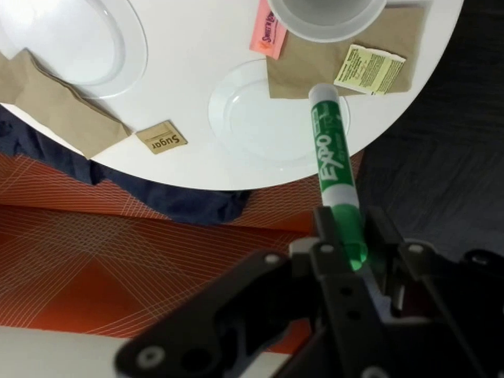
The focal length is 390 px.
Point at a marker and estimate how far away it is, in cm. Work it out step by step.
Position in the image: (331, 147)
Edge pixels: (319, 181), (352, 174)
Size in the image = √((352 − 319)² + (181 − 174)²) = 34 px
Physical size ≈ 1.6 cm
Depth = focal length × physical size / size in the image = 390 × 1.6 / 34 = 18.4 cm
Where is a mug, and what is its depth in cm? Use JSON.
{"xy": [330, 32], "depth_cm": 30.3}
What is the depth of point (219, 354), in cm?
8.5
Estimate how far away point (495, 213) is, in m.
1.83
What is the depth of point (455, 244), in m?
2.07
